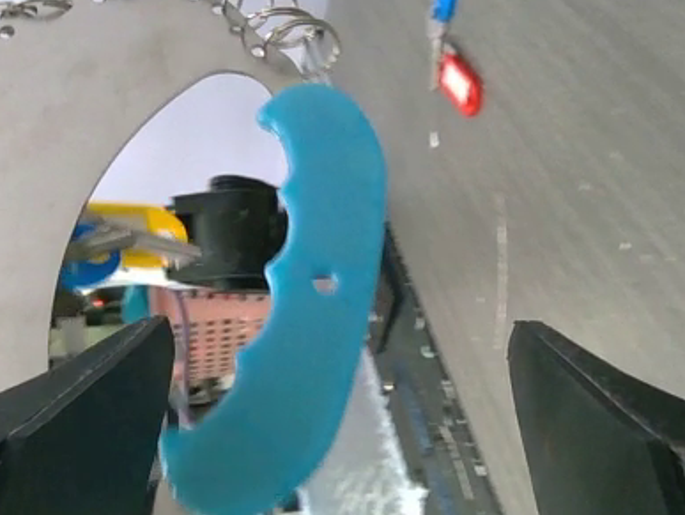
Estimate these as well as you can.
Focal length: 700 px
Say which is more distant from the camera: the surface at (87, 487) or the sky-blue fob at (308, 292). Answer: The sky-blue fob at (308, 292)
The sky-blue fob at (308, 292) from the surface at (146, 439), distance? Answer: 41 mm
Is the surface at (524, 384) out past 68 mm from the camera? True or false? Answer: True
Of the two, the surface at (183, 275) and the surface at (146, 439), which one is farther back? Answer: The surface at (183, 275)
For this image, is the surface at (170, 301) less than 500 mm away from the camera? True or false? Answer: False
